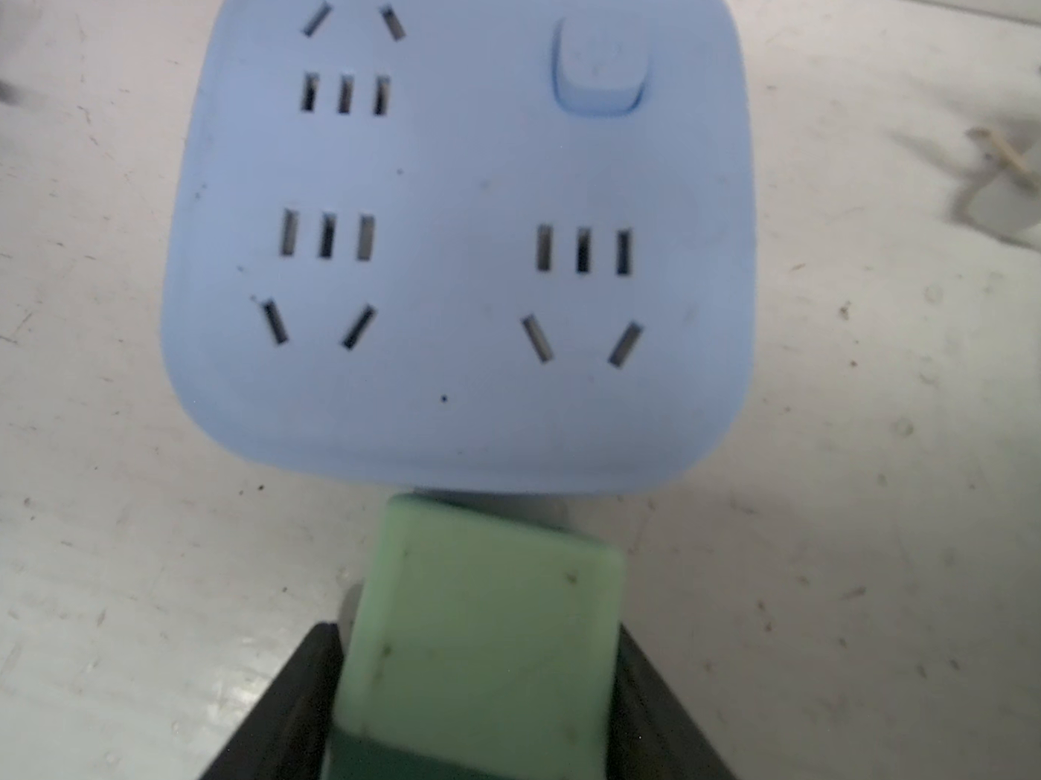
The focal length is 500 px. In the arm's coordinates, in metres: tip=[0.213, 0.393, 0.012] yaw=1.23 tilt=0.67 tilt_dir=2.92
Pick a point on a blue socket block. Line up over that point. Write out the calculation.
Blue socket block: at (451, 233)
Going straight down, the gripper lands at: (460, 647)
Error right in the image ≈ 0.001 m
Error up in the image ≈ 0.066 m
Image right, in the arm's axes = (cos(yaw), sin(yaw)) = (cos(1.23), sin(1.23)) = (0.334, 0.942)
Image up, in the arm's axes = (-sin(yaw), cos(yaw)) = (-0.942, 0.334)
Move = error right · image right + error up · image up = 0.001 · (0.334, 0.942) + 0.066 · (-0.942, 0.334) = (-0.062, 0.023) m
Goal = tip + move = (0.213, 0.393) + (-0.062, 0.023) = (0.151, 0.416) m
Length of the move = √((-0.062)² + 0.023²) = 0.066 m
Lined up before moving (within 0.02 m)? 0.066 ≥ 0.02, so no
